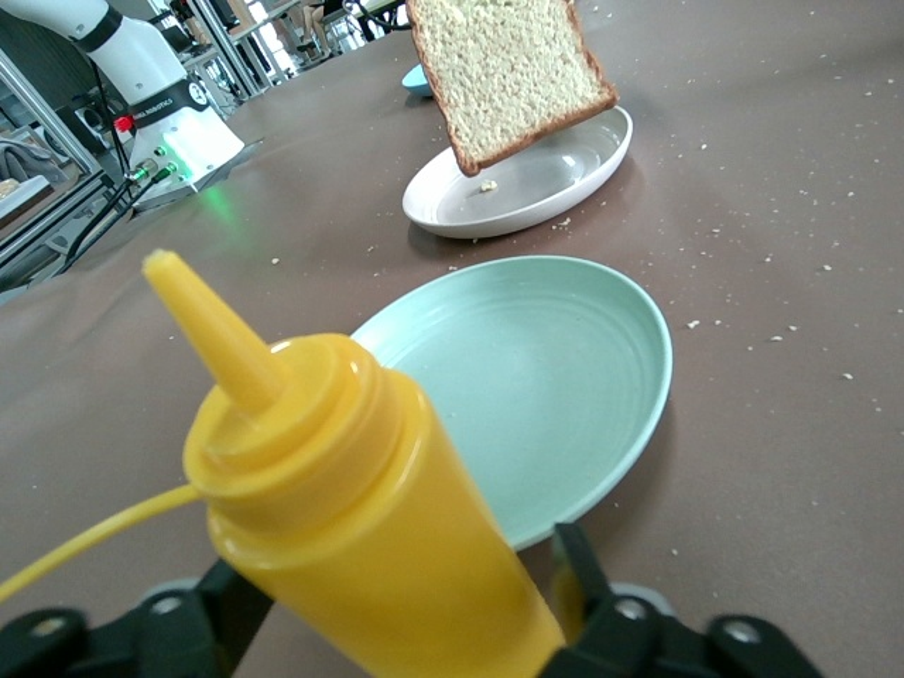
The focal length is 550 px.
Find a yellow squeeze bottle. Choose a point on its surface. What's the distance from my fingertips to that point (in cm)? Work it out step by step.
Where the fingertips would meet: at (419, 540), depth ≈ 16.4 cm
Yellow squeeze bottle: at (346, 507), depth ≈ 8.7 cm
Forward = object depth − fingertip depth = 8.7 − 16.4 = -7.7 cm
Right of the fingertips ≈ -0.7 cm
Down from the fingertips ≈ -3.3 cm
Straight-line distance = √(forward² + right² + down²) = √((-7.7)² + (-0.7)² + (-3.3)²) = 8.4 cm
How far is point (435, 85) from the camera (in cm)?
42.3
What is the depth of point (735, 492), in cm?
20.7
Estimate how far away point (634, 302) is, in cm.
27.3
